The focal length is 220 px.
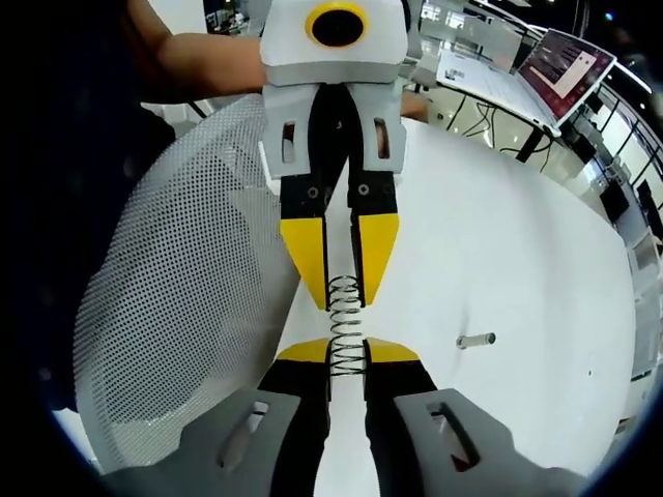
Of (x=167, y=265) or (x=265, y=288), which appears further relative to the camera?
(x=265, y=288)

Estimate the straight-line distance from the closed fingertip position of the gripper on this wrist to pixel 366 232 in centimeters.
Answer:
7.0

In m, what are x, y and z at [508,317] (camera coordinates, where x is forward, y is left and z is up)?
(0.221, -0.225, -0.097)

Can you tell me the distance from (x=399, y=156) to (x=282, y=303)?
8.39 inches

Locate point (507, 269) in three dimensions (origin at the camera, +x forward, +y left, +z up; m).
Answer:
(0.254, -0.243, -0.036)

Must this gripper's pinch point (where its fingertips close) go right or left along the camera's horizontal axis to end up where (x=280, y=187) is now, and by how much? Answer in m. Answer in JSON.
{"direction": "left", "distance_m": 0.035}

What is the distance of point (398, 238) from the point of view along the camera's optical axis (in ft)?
0.894

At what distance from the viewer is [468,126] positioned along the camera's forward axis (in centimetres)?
176.1

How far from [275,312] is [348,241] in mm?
124

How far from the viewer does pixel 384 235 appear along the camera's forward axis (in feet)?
0.363

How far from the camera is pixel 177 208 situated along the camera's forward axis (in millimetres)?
142

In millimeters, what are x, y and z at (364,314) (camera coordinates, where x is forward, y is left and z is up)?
(228, -25, -74)

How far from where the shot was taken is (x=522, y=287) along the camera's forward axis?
24.0cm

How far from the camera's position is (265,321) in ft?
0.785

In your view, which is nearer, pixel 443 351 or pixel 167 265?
pixel 167 265

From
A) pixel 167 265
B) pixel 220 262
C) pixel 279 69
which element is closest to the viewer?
pixel 279 69

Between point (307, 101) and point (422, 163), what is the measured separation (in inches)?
11.63

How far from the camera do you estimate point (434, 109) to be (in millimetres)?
1851

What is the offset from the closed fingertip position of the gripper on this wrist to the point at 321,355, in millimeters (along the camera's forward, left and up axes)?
(-36, 12, 13)

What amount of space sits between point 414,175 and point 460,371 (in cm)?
28.9

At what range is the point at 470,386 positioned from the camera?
184 millimetres

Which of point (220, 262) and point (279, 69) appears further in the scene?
point (220, 262)

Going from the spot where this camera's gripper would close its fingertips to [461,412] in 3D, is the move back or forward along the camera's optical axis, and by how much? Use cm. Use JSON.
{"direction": "back", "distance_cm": 8.3}

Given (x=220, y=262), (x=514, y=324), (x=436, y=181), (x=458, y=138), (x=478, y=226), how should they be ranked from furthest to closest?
(x=458, y=138) > (x=436, y=181) > (x=478, y=226) > (x=514, y=324) > (x=220, y=262)

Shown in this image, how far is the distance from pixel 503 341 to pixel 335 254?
25.2cm

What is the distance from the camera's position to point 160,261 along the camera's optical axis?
5.21 inches

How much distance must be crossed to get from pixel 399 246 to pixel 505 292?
0.170m
